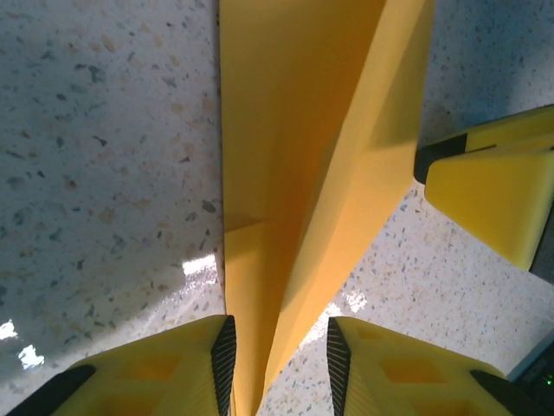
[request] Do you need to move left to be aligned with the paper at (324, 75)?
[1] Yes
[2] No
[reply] 2
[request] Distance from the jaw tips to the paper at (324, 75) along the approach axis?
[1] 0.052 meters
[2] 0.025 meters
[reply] 1
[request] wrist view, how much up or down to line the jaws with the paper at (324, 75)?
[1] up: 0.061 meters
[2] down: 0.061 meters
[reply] 1
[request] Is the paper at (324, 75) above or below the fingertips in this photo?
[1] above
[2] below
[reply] 1
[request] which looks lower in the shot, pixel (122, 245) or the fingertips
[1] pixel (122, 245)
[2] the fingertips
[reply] 2
